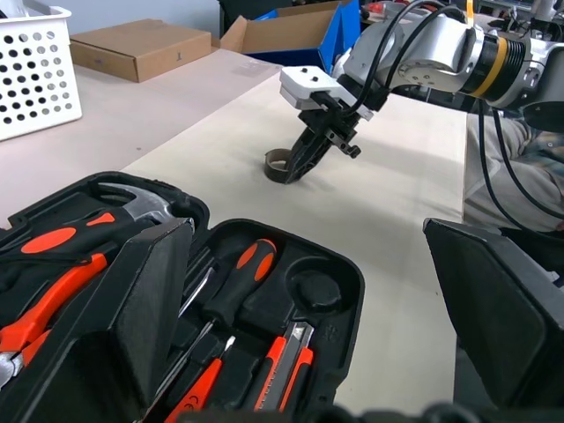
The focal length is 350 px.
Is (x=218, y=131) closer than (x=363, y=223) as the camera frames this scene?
No

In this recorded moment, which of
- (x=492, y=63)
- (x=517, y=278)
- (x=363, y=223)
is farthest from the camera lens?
(x=363, y=223)

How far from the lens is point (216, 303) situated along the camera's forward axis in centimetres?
24.4

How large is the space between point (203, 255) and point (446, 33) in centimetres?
28.1

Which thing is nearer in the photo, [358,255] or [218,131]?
[358,255]

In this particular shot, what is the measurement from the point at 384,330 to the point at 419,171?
279 millimetres

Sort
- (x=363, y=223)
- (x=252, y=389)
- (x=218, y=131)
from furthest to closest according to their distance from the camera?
(x=218, y=131), (x=363, y=223), (x=252, y=389)

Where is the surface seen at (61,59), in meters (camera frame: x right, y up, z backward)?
(-0.264, 0.185, -0.412)

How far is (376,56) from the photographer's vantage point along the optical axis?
12.39 inches

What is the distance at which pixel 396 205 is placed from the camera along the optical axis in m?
0.407

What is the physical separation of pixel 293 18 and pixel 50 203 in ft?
3.170

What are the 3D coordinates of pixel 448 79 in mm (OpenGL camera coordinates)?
(153, 121, -310)

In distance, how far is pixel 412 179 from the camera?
461 millimetres

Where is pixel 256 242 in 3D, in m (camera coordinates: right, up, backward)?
(-0.020, -0.026, -0.301)

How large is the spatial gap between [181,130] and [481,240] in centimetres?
46.2

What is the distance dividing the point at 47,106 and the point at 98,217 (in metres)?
0.229

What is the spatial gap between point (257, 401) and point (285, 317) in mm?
60

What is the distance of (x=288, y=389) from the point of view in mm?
214

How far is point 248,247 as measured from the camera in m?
0.307

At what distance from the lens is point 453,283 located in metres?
0.087

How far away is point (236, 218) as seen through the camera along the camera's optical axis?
31.6 centimetres

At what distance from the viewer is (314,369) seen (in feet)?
0.732

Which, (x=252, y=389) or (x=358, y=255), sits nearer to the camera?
(x=252, y=389)
